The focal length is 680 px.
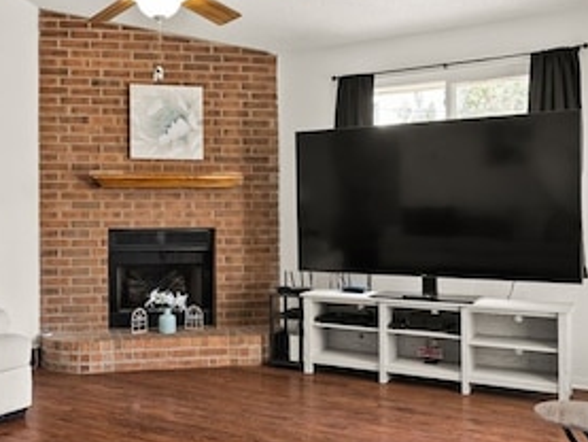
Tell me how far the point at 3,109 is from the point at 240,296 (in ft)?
7.83

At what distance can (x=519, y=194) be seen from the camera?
4558mm

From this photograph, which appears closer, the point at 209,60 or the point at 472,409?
the point at 472,409

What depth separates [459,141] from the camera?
15.4 feet

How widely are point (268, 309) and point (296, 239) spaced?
2.04 feet

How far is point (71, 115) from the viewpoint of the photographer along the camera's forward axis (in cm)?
512

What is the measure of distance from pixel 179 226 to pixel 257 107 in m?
1.20

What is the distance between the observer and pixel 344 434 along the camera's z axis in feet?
11.8

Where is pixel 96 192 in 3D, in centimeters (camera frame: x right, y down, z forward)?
(-157, -23, 521)

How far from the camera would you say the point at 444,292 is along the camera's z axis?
5195mm

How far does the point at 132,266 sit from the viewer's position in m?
5.43

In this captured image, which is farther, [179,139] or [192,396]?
[179,139]

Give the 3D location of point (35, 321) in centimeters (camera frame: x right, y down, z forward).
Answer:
(-200, 78, 499)

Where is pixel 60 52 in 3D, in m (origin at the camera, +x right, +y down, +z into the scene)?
(-1.83, -1.32, 5.09)

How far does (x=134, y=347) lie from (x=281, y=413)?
145 cm

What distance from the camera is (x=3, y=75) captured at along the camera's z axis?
15.5 feet

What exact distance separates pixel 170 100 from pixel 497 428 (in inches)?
129

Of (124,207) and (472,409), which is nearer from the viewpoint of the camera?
(472,409)

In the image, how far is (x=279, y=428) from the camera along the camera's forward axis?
3.66m

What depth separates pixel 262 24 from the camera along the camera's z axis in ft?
16.8

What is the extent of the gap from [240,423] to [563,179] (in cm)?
242
